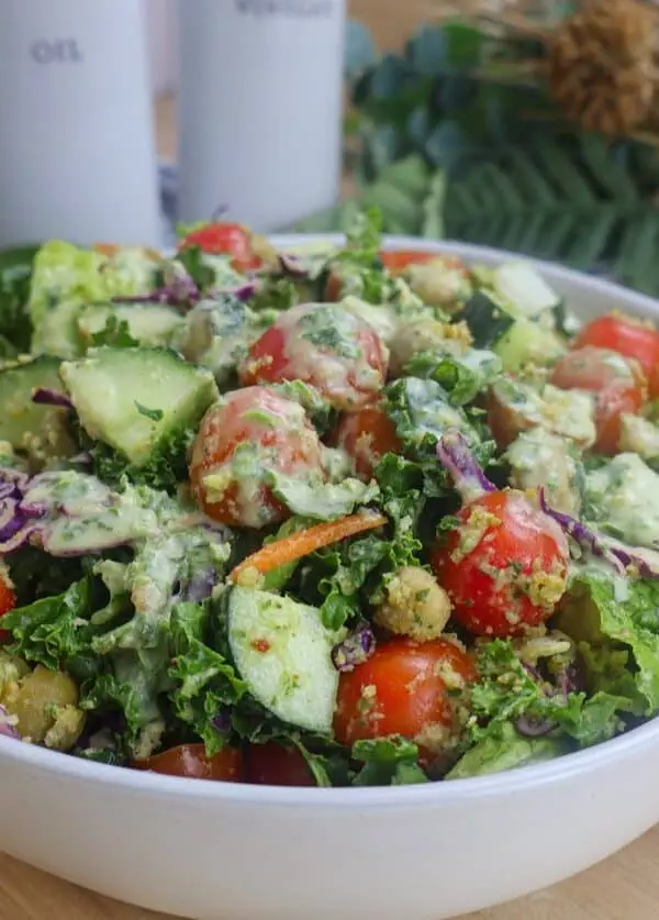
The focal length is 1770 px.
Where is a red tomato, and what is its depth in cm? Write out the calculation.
Location: (502, 565)
Edge pixels: (491, 635), (513, 491)
Size in the image = √((513 - 491)² + (635 - 491)²) = 146 px
Actual size ≈ 2.6 cm
Depth = focal length · actual size / size in the image = 1770 · 2.6 / 146 = 31.5 cm
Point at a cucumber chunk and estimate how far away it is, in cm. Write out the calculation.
Location: (136, 397)
Edge pixels: (68, 392), (214, 400)
Size in the image = √((214 - 68)² + (400 - 392)²) = 146 px
Actual size ≈ 2.8 cm
Depth = focal length · actual size / size in the image = 1770 · 2.8 / 146 = 33.9 cm
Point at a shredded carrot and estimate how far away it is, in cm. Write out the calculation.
Location: (306, 542)
Edge pixels: (229, 575), (382, 514)
Size in the image = √((382 - 229)² + (575 - 514)²) = 165 px
Actual size ≈ 2.9 cm
Depth = focal length · actual size / size in the image = 1770 · 2.9 / 165 = 31.1 cm
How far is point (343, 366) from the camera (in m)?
0.336
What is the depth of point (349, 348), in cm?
33.7
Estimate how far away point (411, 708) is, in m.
0.302
